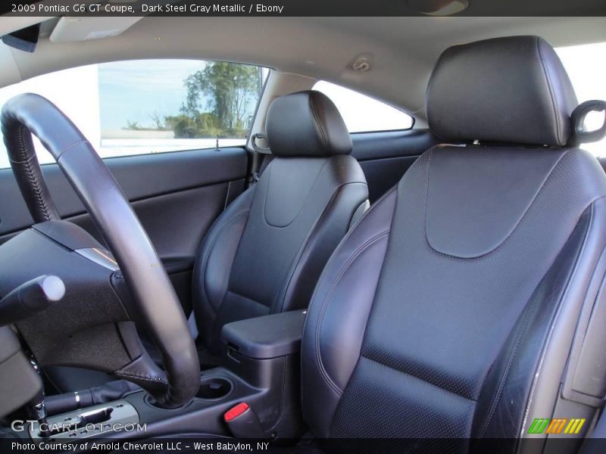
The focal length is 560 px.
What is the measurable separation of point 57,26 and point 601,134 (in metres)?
1.46

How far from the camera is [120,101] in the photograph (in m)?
2.20

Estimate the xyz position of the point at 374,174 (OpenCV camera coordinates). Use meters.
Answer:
(0.36, -0.27, 2.86)

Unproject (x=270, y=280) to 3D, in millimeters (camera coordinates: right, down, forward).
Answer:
(-112, 185, 1946)

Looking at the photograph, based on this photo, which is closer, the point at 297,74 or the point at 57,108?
the point at 57,108

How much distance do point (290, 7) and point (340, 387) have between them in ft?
4.66

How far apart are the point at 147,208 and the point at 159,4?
2.83ft

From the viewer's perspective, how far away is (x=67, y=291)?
0.82 m

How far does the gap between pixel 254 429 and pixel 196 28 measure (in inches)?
56.0

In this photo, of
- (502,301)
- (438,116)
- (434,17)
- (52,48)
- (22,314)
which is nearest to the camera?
(22,314)

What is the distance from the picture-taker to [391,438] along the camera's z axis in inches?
48.7

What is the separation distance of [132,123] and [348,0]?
980 mm

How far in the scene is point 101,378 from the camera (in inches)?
64.8

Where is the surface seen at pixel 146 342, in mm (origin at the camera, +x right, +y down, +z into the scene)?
(-336, 248, 1205)

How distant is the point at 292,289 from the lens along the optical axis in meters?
1.82

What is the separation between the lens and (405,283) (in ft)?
4.33

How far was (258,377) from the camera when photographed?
1448 millimetres

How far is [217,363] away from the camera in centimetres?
203

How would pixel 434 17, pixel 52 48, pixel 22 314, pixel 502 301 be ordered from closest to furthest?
1. pixel 22 314
2. pixel 502 301
3. pixel 52 48
4. pixel 434 17

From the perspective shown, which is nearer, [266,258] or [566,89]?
[566,89]

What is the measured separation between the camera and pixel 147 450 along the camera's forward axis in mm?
1229

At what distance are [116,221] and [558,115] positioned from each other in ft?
3.04

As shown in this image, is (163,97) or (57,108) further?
(163,97)
